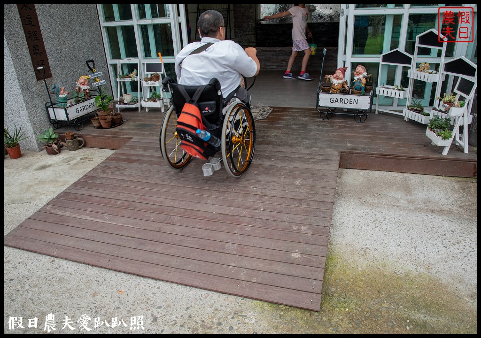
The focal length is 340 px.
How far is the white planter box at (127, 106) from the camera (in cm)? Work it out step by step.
Edges: (115, 106), (139, 105)
Physical size ≈ 35.1 cm
Size in pixels = sqrt((139 - 115)^2 + (106 - 105)^2) = 24 px
Depth = focal length * physical size / size in pixels = 340 * 35.1 / 24 = 497.2 cm
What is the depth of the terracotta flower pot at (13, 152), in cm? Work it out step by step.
Edges: (7, 151), (21, 151)
Physical size ≈ 17.0 cm
Size in pixels = 21 - 7 = 14 px
Depth = focal length * physical size / size in pixels = 340 * 17.0 / 14 = 412.9 cm
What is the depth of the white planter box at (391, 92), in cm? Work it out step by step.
Edges: (375, 89), (407, 94)
Physical size ≈ 37.9 cm
Size in pixels = sqrt((407 - 375)^2 + (94 - 89)^2) = 32 px
Depth = focal length * physical size / size in pixels = 340 * 37.9 / 32 = 402.7 cm
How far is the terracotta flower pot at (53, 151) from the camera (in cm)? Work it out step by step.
Edges: (45, 149), (60, 149)
Physical size ≈ 18.3 cm
Size in pixels = 60 - 45 = 15 px
Depth = focal length * physical size / size in pixels = 340 * 18.3 / 15 = 414.8 cm
